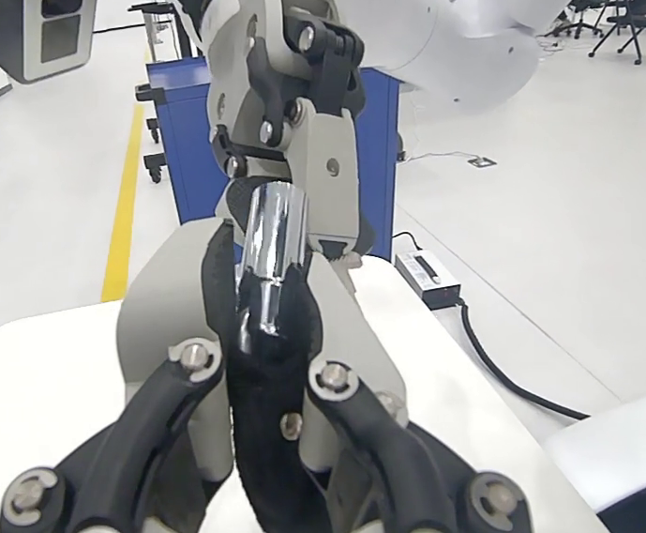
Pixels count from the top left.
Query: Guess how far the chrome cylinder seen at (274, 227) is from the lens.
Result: Roughly 12.1 cm.
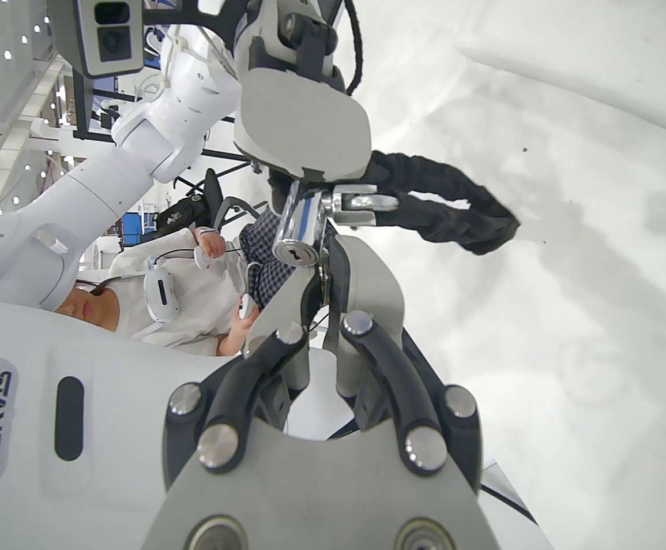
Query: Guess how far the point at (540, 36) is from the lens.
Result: Roughly 24.1 cm.
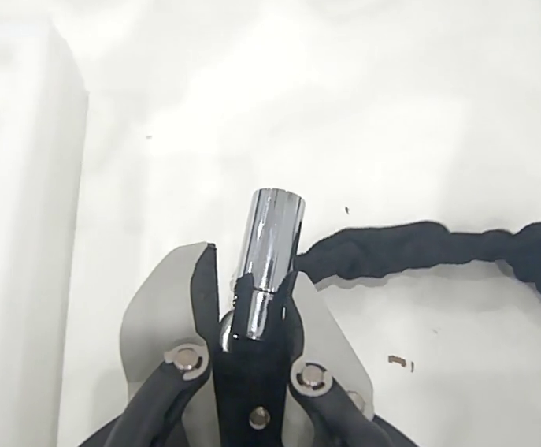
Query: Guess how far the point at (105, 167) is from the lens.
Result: Roughly 19.6 cm.
